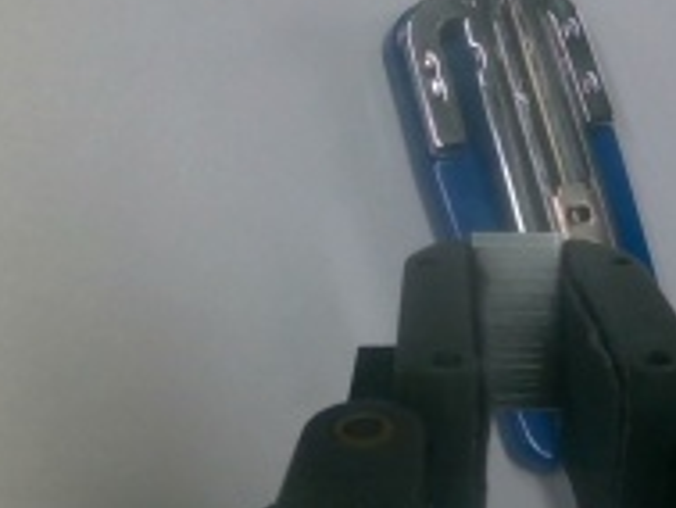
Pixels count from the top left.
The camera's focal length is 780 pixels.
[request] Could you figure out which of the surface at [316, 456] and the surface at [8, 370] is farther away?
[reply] The surface at [8, 370] is the farther one.
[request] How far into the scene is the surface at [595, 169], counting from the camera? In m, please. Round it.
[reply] Roughly 0.19m from the viewpoint.
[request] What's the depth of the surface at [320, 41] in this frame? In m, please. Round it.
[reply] It's 0.23m away.
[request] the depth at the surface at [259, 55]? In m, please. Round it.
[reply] The camera is 0.22m from the surface at [259, 55].
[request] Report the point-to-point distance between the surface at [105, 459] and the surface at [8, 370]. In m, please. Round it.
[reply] Approximately 0.03m.
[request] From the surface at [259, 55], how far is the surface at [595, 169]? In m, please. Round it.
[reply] Just about 0.10m.
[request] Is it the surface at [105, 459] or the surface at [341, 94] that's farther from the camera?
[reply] The farther one is the surface at [341, 94].
